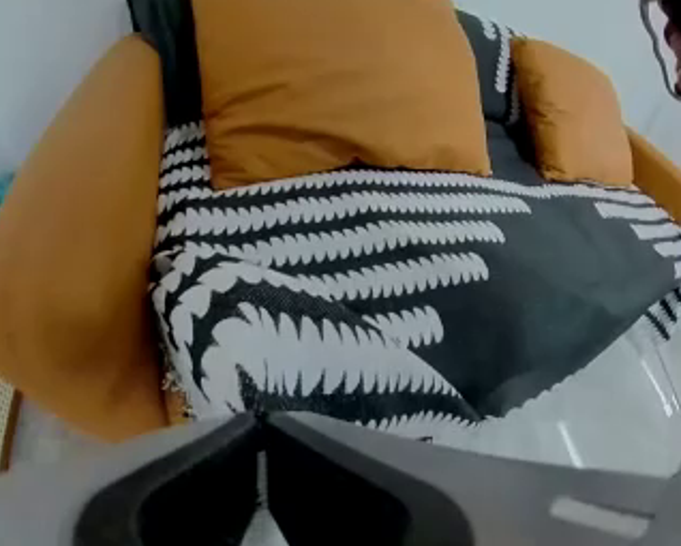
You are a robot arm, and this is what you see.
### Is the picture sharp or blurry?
It is somewhat soft and lacks fine detail, with the gripper in the foreground looking blurry.

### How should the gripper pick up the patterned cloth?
Pinch a loose fold or edge of the fabric and lift slowly so it doesn't snag.

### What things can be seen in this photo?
An orange sofa with orange cushions, a black and white patterned throw, a pale shiny floor, and part of a gripper.

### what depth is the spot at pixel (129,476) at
about 2.3 in

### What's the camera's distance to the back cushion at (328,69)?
about 16.0 in

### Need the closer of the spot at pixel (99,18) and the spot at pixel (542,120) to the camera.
the spot at pixel (99,18)

